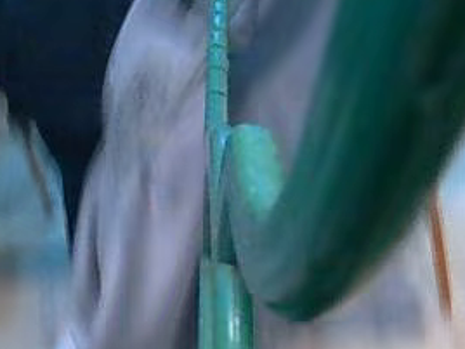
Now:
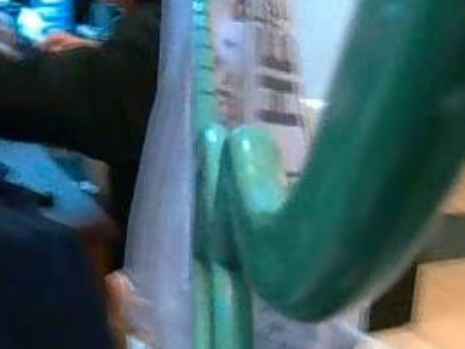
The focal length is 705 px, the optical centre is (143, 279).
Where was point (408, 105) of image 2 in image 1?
on the gripper
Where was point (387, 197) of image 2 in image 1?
on the gripper
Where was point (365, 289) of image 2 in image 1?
on the gripper
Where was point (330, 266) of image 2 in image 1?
on the gripper
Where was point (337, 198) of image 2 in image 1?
on the gripper
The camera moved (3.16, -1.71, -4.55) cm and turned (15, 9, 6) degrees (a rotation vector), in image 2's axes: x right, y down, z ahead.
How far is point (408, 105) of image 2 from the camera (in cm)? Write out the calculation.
In image 1: it moves with the camera, so can't triangulate
Estimated depth ≈ 5.1 cm
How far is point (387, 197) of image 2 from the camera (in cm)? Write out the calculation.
In image 1: it moves with the camera, so can't triangulate
Estimated depth ≈ 5.4 cm
